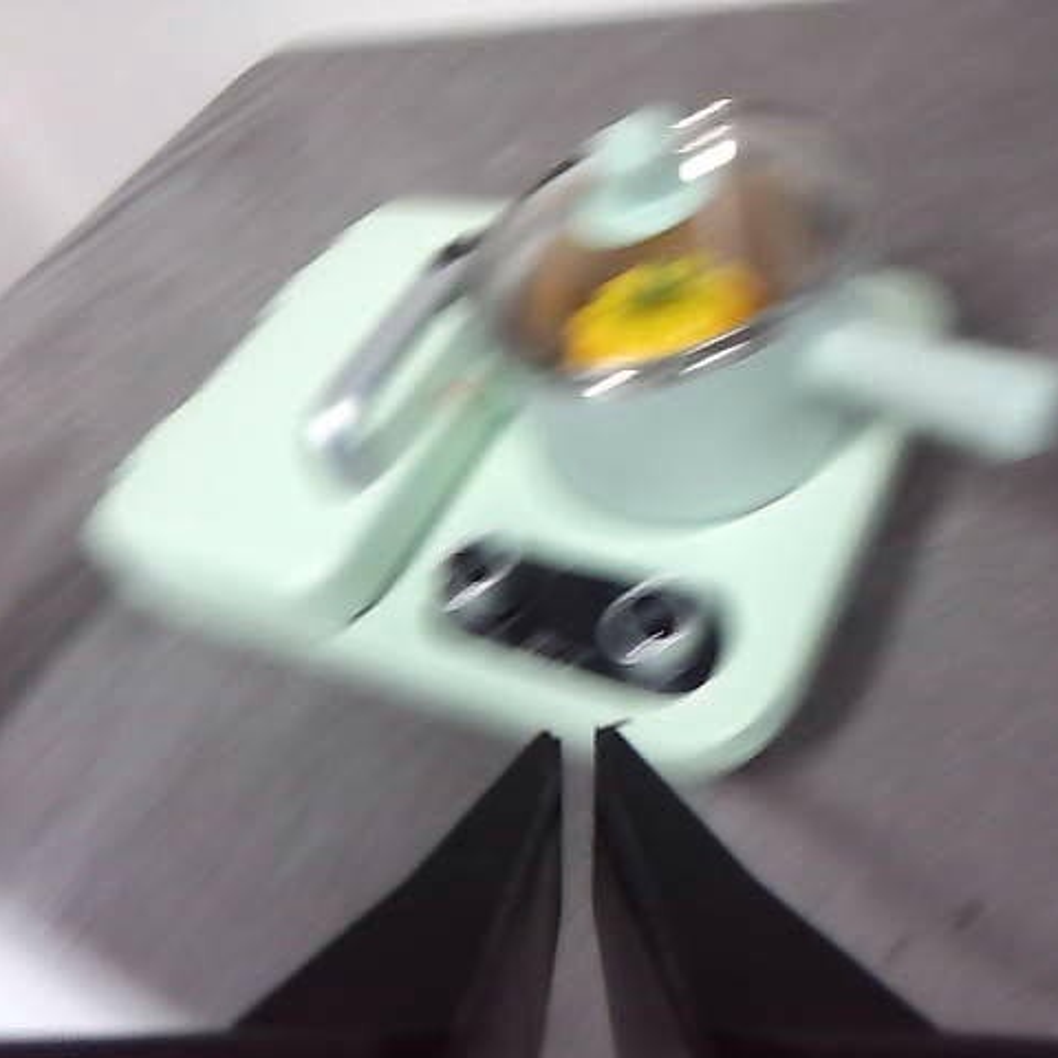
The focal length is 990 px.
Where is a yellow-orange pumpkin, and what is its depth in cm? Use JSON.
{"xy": [662, 307], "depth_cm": 42.3}
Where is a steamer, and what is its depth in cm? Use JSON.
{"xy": [702, 419], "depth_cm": 36.6}
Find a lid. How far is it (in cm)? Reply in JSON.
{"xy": [657, 212], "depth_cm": 37.5}
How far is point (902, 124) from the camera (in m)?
0.642
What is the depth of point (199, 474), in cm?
48.2
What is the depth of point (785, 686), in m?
0.357
